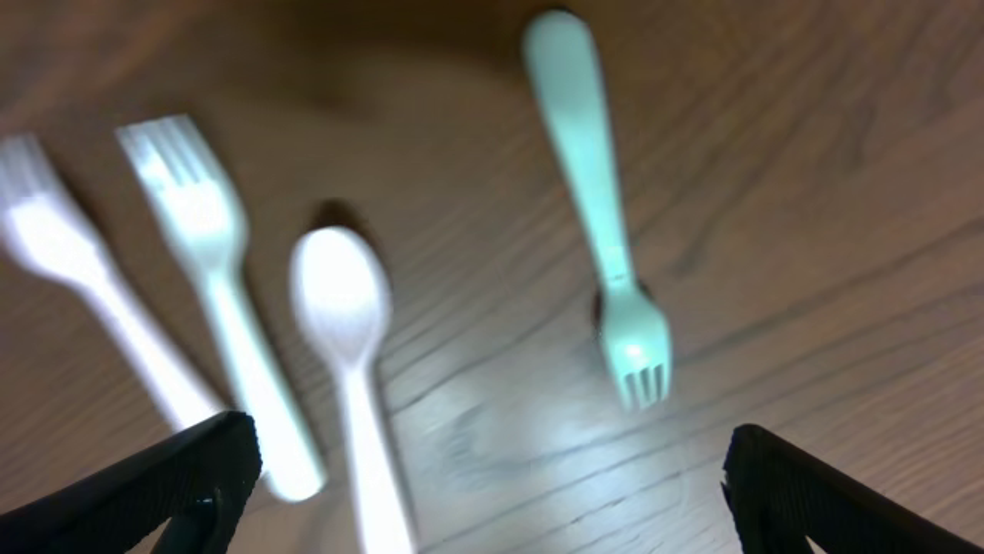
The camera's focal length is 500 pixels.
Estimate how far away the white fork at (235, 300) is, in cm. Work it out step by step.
Real size ≈ 16.1 cm
Endpoints: (157, 120), (318, 490)
Size in the image = √((318 − 157)² + (490 − 120)²) = 404 px
Distance = focal length × real size ÷ size in the image = 500 × 16.1 ÷ 404 = 19.9 cm
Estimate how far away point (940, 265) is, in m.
0.20
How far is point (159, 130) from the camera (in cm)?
17.8
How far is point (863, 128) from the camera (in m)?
0.19
